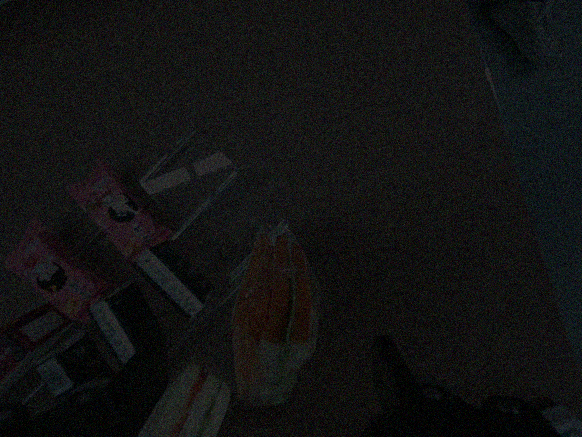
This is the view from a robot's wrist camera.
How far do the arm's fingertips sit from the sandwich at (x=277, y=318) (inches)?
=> around 2.7 inches
